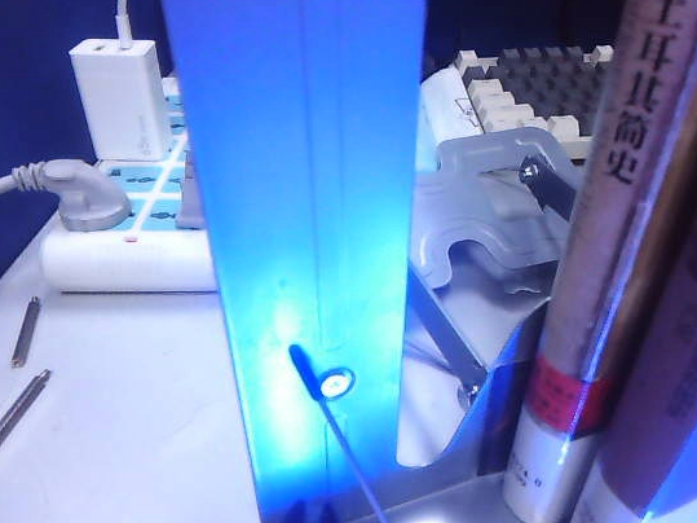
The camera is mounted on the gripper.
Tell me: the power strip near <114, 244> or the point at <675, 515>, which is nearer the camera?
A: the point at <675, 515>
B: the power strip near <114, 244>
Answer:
A
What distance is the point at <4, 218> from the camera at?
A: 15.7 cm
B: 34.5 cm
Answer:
B
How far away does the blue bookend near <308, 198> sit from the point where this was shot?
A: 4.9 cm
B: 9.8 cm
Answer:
B
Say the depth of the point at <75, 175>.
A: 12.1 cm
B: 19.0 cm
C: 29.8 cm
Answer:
C
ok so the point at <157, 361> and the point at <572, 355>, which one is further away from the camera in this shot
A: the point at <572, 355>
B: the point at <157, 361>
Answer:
B
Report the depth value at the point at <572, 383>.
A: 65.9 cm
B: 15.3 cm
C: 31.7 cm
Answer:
B
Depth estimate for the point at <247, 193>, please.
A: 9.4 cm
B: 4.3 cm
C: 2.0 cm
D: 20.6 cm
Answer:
A
